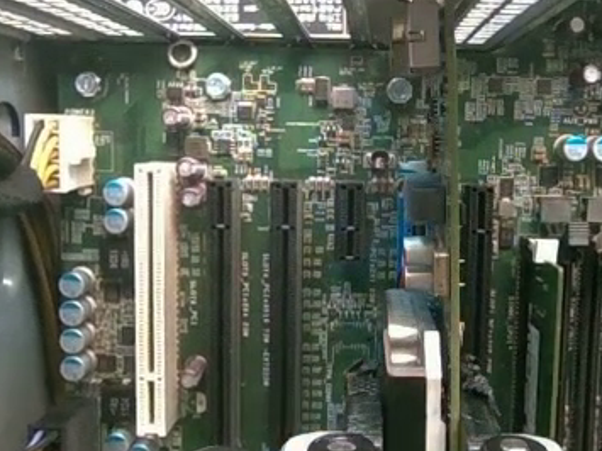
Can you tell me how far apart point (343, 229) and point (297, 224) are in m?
0.016

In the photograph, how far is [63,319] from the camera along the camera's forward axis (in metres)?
0.225

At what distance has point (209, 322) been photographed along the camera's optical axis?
0.744 ft

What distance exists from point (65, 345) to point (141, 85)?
87 mm

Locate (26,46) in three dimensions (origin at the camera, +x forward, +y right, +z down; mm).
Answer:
(214, -84, -56)

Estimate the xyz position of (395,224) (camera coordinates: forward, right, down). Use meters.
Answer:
(0.217, 0.031, 0.000)

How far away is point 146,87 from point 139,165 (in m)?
0.027

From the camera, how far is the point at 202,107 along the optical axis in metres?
0.220

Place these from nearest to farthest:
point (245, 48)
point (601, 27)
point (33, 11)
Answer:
point (33, 11), point (601, 27), point (245, 48)

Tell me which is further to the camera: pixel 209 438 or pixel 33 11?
pixel 209 438

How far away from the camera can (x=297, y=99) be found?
21.6 centimetres

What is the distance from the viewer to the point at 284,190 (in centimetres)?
21.5

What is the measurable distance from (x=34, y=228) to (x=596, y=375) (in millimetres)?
187

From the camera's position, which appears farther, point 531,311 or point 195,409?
point 195,409

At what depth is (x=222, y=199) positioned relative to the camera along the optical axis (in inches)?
8.49

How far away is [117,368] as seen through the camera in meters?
0.232

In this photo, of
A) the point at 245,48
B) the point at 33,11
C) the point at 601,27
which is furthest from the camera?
the point at 245,48

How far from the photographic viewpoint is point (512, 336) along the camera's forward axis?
0.713ft

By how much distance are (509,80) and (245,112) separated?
86mm

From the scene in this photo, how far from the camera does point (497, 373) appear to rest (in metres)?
0.220

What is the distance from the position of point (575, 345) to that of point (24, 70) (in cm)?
19.7

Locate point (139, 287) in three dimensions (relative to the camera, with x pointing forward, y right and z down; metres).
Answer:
(0.217, -0.049, 0.019)
